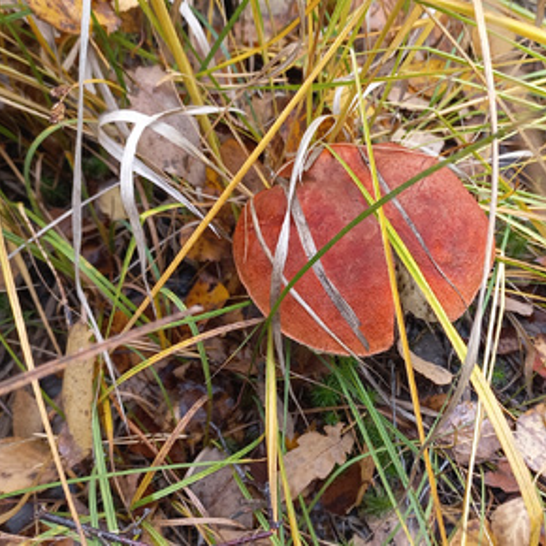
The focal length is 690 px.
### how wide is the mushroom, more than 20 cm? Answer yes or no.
No

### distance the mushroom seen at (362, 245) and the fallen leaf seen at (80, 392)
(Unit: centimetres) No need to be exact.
I get 16 cm.

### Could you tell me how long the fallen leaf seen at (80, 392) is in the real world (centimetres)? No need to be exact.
Estimated 7 cm.

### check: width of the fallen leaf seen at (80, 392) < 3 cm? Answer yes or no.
Yes

